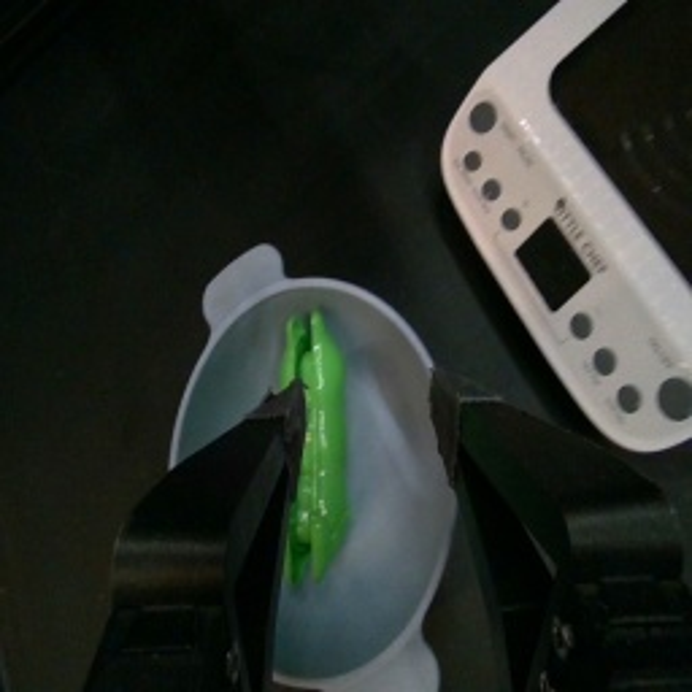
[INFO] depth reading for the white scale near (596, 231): 0.18 m
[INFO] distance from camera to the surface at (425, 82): 0.25 m
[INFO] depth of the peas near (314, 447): 0.19 m
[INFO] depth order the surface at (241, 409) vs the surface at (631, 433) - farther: the surface at (241, 409)
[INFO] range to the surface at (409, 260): 0.23 m
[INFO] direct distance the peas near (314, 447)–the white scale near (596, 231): 0.14 m
